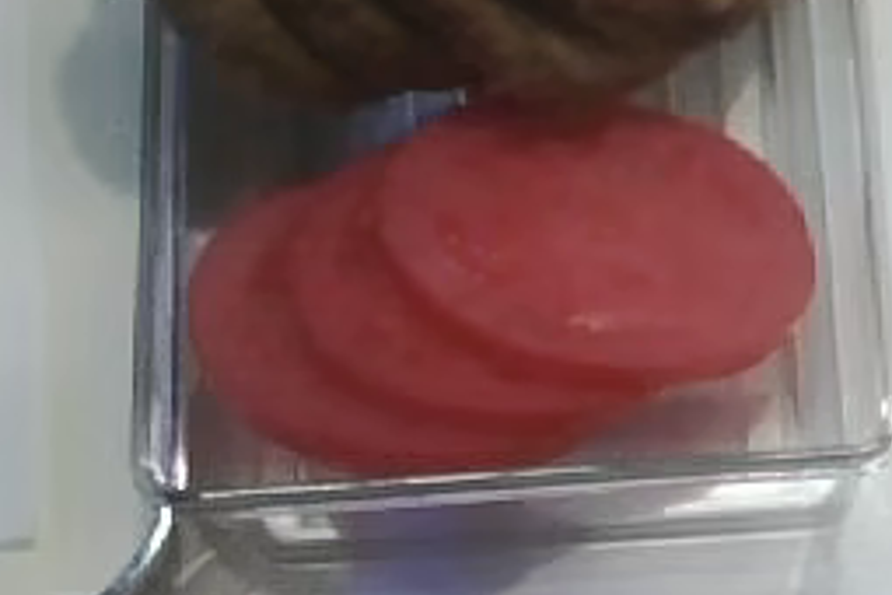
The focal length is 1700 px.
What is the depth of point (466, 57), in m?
0.320
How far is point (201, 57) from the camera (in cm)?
32.4
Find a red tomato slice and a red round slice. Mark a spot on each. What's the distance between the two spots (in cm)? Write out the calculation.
Red tomato slice: at (372, 334), depth: about 30.2 cm
Red round slice: at (620, 246), depth: about 32.1 cm
Difference in the image plane: about 4.7 cm
Depth difference = 32.1 - 30.2 = 1.9 cm
Distance = sqrt(difference in the image plane^2 + depth difference^2) = sqrt(4.7^2 + 1.9^2) = 5.1 cm
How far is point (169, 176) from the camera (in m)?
0.325
